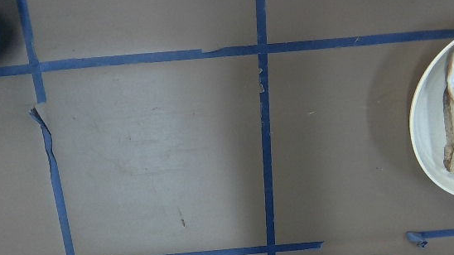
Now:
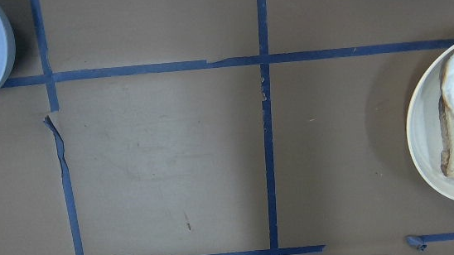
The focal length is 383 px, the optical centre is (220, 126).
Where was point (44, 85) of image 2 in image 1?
[30, 75]
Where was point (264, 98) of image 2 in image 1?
[262, 89]
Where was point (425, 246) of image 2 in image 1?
[425, 242]
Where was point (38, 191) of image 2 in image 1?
[25, 186]
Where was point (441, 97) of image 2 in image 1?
[447, 89]
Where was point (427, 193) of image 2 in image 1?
[428, 188]
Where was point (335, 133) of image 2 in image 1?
[335, 127]
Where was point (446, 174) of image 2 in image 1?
[449, 169]
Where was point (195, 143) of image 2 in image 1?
[189, 137]
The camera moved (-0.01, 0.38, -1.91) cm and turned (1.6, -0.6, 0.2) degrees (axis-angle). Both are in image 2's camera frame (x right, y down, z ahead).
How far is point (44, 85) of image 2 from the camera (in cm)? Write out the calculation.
Match in image 1: (30, 75)
Lens distortion: small
Corrected for the turn = (30, 75) rotated by (-1.6, 0.6, -0.2) degrees = (35, 87)
Disparity in x = 35 - 44 = -9 px, too small to triangulate
Depth by eye: about 42.8 cm
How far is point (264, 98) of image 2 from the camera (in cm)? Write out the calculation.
Match in image 1: (262, 89)
Lens distortion: small
Corrected for the turn = (262, 89) rotated by (-1.6, 0.6, -0.2) degrees = (266, 100)
Disparity in x = 266 - 264 = 2 px, too small to triangulate
Depth by eye: about 43.6 cm
